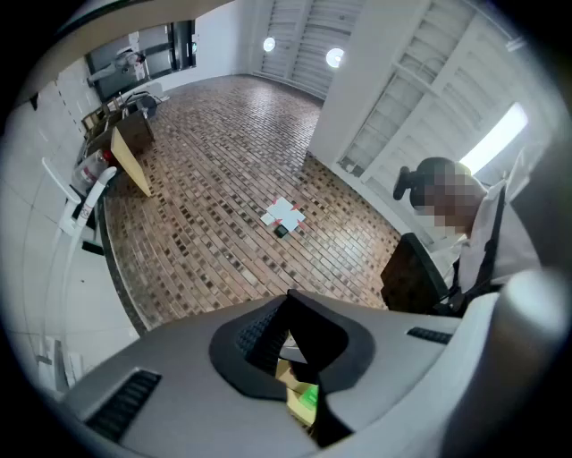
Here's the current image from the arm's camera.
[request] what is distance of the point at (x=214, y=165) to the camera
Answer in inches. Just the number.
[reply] 48
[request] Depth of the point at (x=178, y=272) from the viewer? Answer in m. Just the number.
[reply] 0.78
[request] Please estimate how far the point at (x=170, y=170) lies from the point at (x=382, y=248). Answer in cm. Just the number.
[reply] 236
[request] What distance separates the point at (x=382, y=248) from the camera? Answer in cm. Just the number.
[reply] 121
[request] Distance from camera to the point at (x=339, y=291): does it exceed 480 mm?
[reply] Yes
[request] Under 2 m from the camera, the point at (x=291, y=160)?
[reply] Yes
